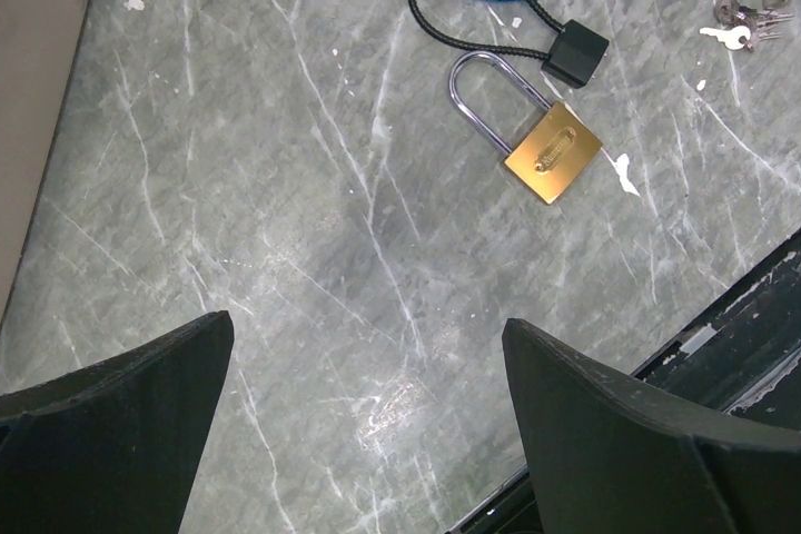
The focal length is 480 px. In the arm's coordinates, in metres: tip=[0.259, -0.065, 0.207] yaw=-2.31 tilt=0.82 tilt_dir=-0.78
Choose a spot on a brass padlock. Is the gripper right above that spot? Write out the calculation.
Brass padlock: pixel (552, 156)
Going straight down, the gripper lands at: (366, 276)
Error right in the image ≈ 0.127 m
Error up in the image ≈ 0.085 m
Image right, in the arm's axes = (cos(yaw), sin(yaw)) = (cos(-2.31), sin(-2.31)) = (-0.674, -0.739)
Image up, in the arm's axes = (-sin(yaw), cos(yaw)) = (0.739, -0.674)
Move = error right × image right + error up × image up = 0.127 × (-0.674, -0.739) + 0.085 × (0.739, -0.674) = (-0.023, -0.151) m
Target = tip + move = (0.259, -0.065) + (-0.023, -0.151) = (0.236, -0.216) m
Length of the move = √((-0.023)² + (-0.151)²) = 0.153 m
Lined up (within 0.02 m)? 0.153 ≥ 0.02, so no
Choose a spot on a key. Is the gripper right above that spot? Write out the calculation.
Key: pixel (732, 38)
Going straight down, the gripper lands at: (366, 276)
Error right in the image ≈ 0.261 m
Error up in the image ≈ 0.173 m
Image right, in the arm's axes = (cos(yaw), sin(yaw)) = (cos(-2.31), sin(-2.31)) = (-0.674, -0.739)
Image up, in the arm's axes = (-sin(yaw), cos(yaw)) = (0.739, -0.674)
Move = error right × image right + error up × image up = 0.261 × (-0.674, -0.739) + 0.173 × (0.739, -0.674) = (-0.048, -0.309) m
Target = tip + move = (0.259, -0.065) + (-0.048, -0.309) = (0.211, -0.374) m
Length of the move = √((-0.048)² + (-0.309)²) = 0.313 m
Lined up (within 0.02 m)? 0.313 ≥ 0.02, so no
